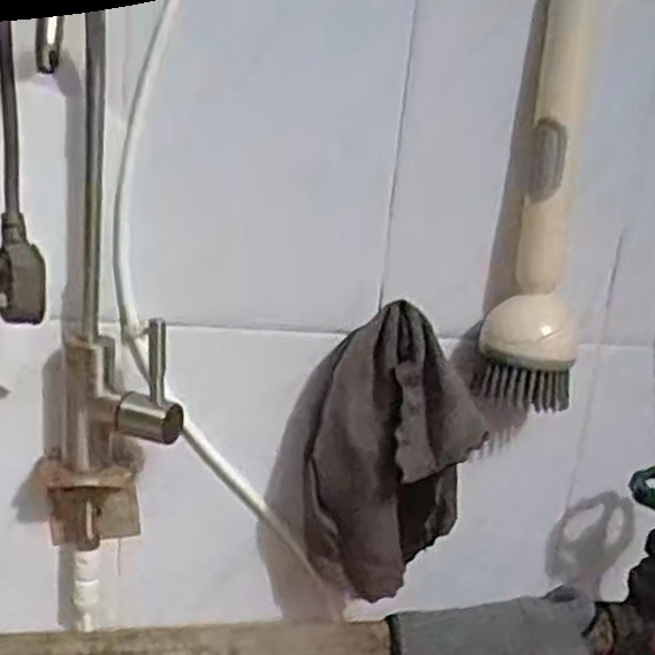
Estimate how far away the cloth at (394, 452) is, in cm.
49.9
